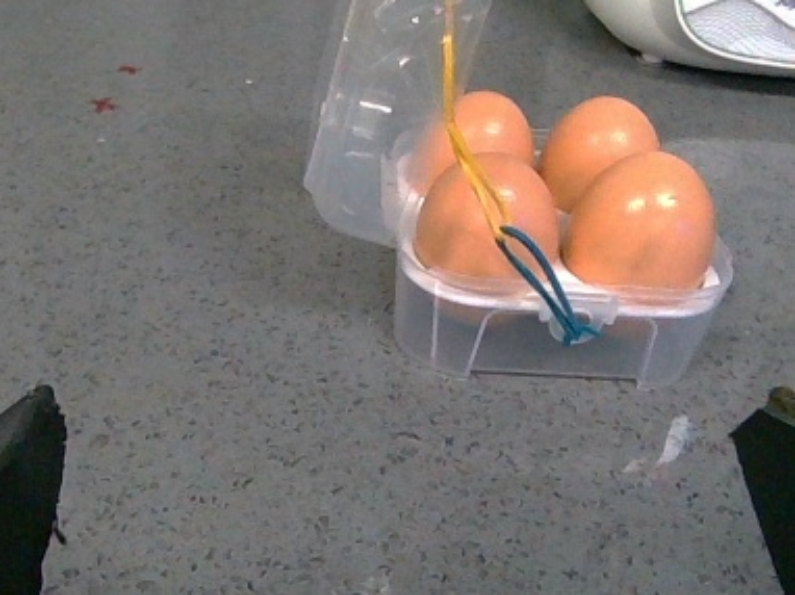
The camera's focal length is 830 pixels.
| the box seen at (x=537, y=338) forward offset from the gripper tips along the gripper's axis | 5 in |
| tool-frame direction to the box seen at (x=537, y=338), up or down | down |
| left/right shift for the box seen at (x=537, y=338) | 2 in right |
